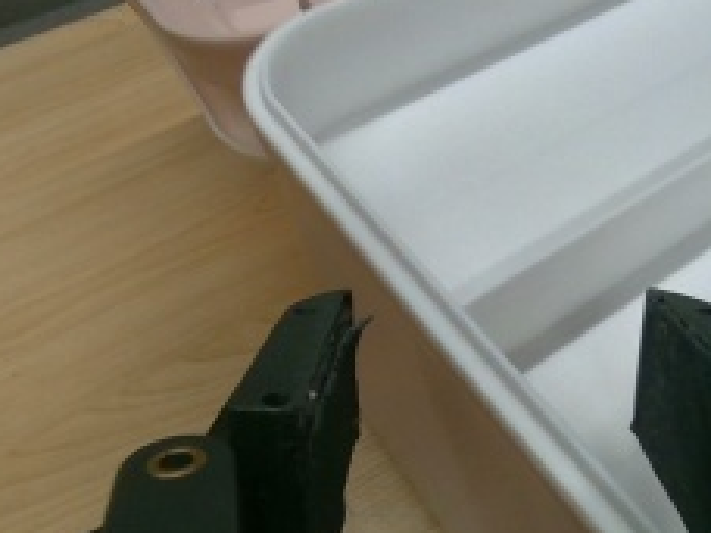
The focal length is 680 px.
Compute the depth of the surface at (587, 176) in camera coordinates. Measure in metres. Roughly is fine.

0.15 metres.

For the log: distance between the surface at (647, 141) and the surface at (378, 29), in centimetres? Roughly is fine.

7 centimetres.

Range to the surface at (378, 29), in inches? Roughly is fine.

6 inches.

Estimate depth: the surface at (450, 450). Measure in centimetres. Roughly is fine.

11 centimetres.

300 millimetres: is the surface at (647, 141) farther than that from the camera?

No.

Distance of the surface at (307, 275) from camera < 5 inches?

No.

